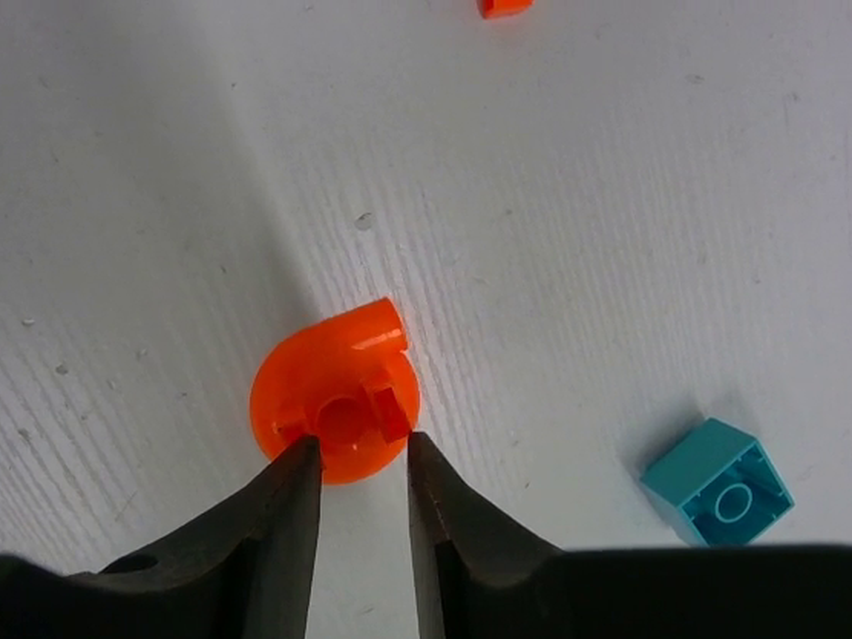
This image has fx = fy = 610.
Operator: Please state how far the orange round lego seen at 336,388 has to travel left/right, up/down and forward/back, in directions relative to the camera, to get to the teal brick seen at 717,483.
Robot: 0.114 m right, 0.030 m down, 0.028 m forward
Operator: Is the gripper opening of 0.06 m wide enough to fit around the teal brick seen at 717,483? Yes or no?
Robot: yes
